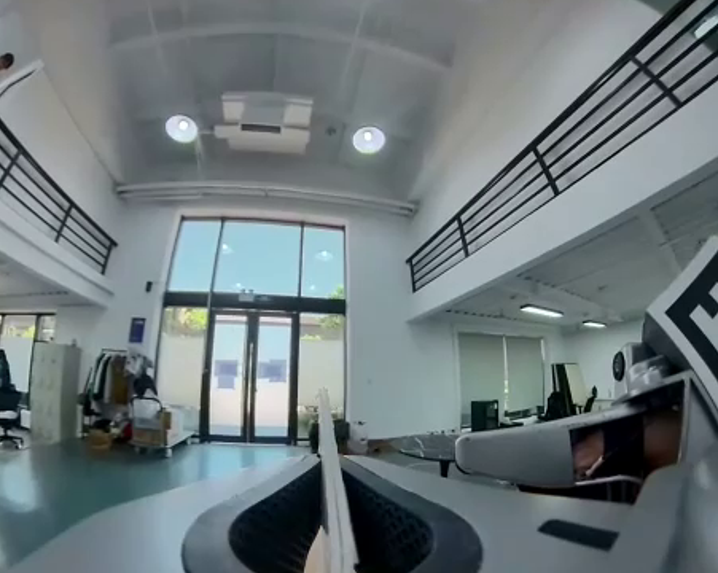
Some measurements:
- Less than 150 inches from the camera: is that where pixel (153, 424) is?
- Yes.
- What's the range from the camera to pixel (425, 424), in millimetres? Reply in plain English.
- Measured from the camera, pixel (425, 424) is 3910 millimetres away.
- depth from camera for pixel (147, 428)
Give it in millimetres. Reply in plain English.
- Relative to the camera, pixel (147, 428) sits at a depth of 2011 millimetres.
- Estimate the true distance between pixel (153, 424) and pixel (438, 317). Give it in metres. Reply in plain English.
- The distance of pixel (153, 424) from pixel (438, 317) is about 5.157 metres.
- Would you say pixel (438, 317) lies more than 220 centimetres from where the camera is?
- Yes.
